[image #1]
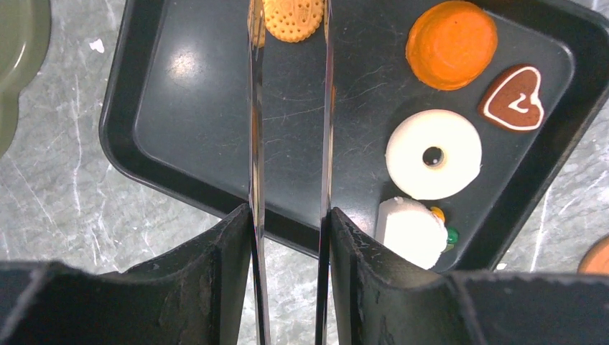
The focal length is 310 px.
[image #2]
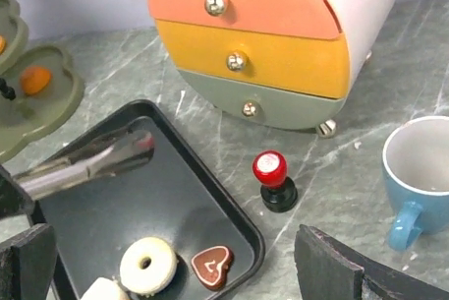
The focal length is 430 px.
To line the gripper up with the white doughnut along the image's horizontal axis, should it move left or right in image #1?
right
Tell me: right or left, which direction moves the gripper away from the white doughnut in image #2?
right
